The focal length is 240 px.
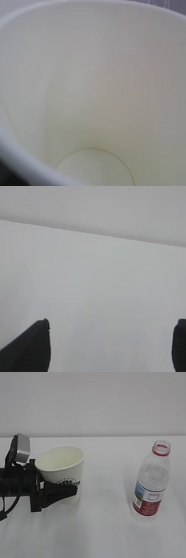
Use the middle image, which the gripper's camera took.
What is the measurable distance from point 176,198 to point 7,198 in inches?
13.14

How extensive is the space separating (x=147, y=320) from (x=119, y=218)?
9.03 inches

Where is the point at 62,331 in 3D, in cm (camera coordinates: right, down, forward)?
(-4.2, 7.3, 34.0)

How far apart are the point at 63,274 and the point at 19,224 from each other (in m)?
0.176

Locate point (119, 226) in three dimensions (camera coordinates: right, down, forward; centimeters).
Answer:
(5.7, -11.2, 50.1)

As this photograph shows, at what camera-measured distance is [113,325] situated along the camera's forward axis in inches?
13.73

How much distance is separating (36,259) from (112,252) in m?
0.143

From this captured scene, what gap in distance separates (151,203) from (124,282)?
0.166m

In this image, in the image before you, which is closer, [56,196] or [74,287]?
[74,287]

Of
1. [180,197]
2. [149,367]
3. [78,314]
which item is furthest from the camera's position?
[180,197]

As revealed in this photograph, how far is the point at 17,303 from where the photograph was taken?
0.372 metres

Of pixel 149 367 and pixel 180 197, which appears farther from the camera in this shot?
pixel 180 197

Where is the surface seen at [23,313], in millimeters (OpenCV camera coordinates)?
(-100, 50, 360)

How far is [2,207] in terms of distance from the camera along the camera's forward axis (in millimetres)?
520

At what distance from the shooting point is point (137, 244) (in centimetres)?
49.0

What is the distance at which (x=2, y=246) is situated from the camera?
1.524 ft

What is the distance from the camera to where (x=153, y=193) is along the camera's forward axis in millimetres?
438

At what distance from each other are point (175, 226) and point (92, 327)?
280 millimetres

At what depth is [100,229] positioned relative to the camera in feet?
1.690

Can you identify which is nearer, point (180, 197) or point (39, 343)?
point (39, 343)

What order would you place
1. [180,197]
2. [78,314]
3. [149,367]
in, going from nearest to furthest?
[149,367] → [78,314] → [180,197]

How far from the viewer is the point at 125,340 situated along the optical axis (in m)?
0.332

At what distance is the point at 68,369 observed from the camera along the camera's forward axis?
0.301 meters
